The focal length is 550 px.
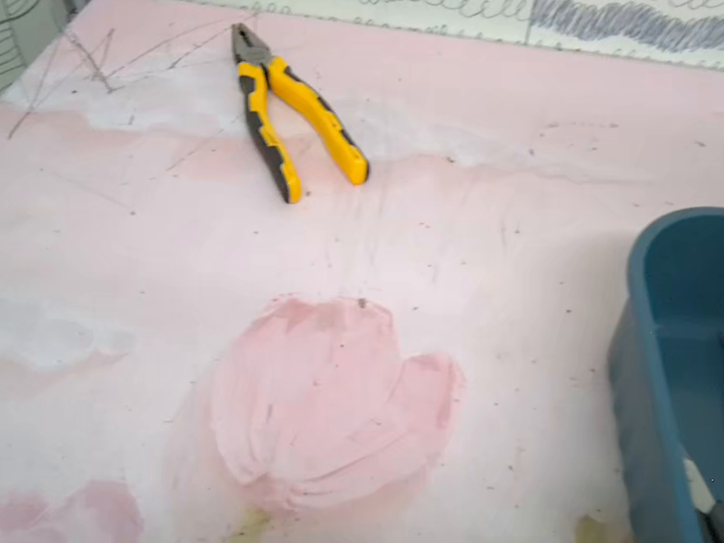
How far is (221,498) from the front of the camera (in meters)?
0.22

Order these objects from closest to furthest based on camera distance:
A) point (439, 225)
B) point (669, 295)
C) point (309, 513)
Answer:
point (309, 513), point (669, 295), point (439, 225)

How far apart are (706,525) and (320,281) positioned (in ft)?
0.66

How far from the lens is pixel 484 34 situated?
0.50 meters

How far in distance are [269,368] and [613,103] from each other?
31.8 centimetres

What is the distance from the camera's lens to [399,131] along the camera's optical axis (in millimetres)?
380

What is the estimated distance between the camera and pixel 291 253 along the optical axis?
0.31 metres

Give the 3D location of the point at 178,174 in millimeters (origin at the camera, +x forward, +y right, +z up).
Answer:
(350, -106, 51)

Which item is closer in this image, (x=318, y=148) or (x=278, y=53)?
(x=318, y=148)

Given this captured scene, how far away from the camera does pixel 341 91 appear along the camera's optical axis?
41.2 cm

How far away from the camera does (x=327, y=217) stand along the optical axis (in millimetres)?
324

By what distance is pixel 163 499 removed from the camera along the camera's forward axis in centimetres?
22.0

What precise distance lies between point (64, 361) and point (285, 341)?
0.10 metres

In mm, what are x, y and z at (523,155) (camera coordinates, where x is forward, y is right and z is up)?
(364, 108, 70)

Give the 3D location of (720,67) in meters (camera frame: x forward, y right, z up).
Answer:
(0.473, 0.317, 0.167)

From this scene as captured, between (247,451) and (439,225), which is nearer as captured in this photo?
(247,451)

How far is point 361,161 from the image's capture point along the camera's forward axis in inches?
13.23

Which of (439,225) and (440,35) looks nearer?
(439,225)

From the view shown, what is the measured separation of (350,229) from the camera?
0.32 meters

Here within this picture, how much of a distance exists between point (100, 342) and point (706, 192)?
35.8cm

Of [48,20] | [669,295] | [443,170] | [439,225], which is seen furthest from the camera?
[48,20]

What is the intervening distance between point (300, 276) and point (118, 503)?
128 mm

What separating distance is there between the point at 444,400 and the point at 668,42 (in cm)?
40.4
